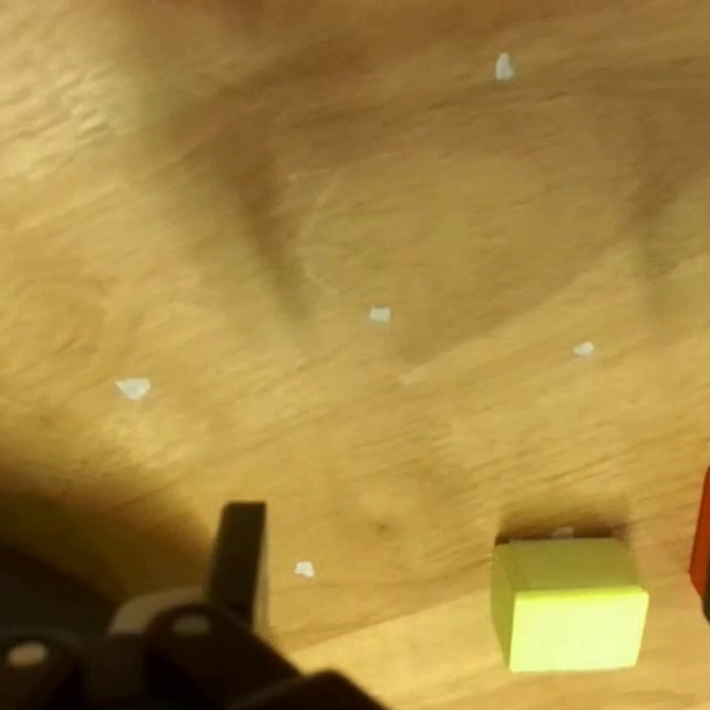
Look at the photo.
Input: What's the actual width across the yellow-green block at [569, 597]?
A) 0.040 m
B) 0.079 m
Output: A
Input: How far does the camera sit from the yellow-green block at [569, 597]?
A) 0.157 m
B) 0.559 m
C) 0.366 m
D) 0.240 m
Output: D
